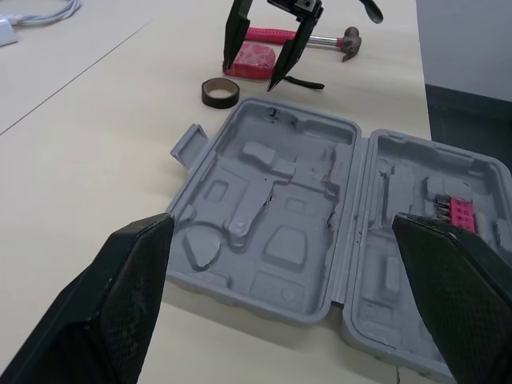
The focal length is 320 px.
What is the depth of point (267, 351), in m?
0.185
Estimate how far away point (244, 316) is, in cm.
19.8
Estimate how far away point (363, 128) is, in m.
0.323
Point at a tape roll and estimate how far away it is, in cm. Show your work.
Pixel: (219, 83)
Endpoints: (202, 93), (239, 93)
Apparent size = 239 - 202 = 37 px
True size ≈ 4.0 cm
Distance from the camera = focal length × true size / apparent size = 320 × 4.0 / 37 = 34.6 cm
